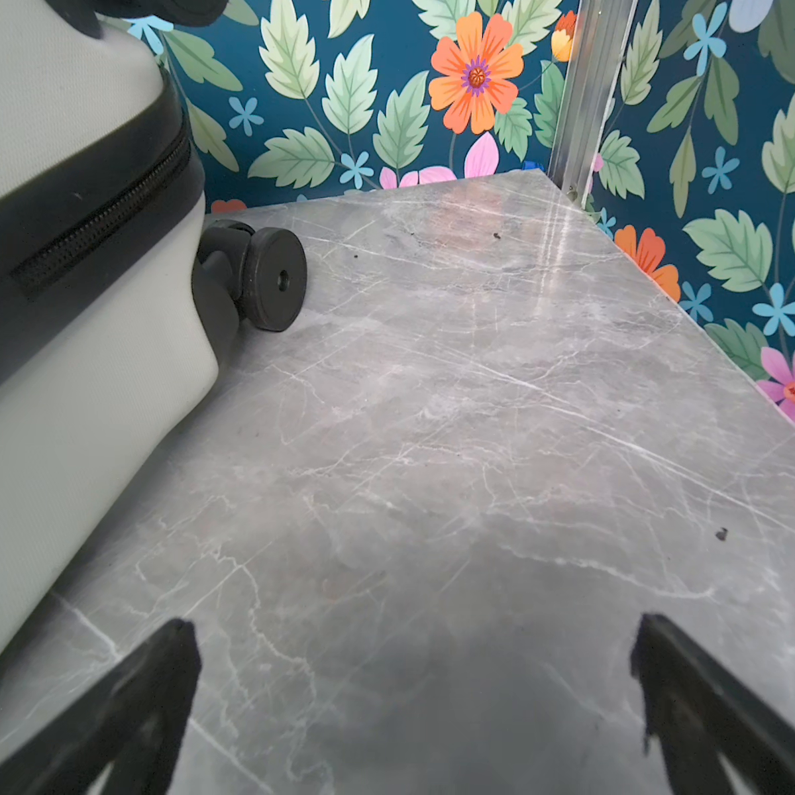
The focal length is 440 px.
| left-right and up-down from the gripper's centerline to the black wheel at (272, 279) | Left by 3.1 inches, then up by 0.9 inches. |
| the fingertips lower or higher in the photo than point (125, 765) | Higher. |
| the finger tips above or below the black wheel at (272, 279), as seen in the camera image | Below. |
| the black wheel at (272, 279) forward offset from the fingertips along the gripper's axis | 7.9 inches. |
